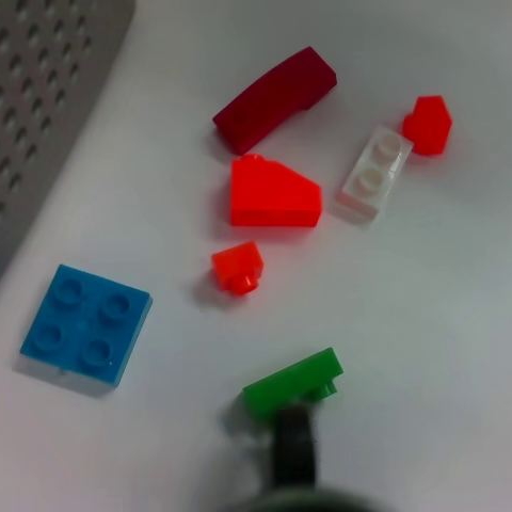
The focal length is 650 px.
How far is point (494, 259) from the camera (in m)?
0.240
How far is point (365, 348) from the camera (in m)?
0.226
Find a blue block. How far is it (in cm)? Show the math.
Pixel: (89, 320)
Edge pixels: (41, 307), (135, 342)
Span in the image = √((135 − 41)² + (342 − 307)²) = 100 px
Real span ≈ 3.2 cm
Depth = focal length × real span ÷ span in the image = 650 × 3.2 ÷ 100 = 20.8 cm
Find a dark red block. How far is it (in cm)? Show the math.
Pixel: (302, 79)
Edge pixels: (222, 136), (325, 64)
Span in the image = √((325 − 222)² + (136 − 64)²) = 126 px
Real span ≈ 4.8 cm
Depth = focal length × real span ÷ span in the image = 650 × 4.8 ÷ 126 = 24.8 cm
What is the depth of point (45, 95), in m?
0.190
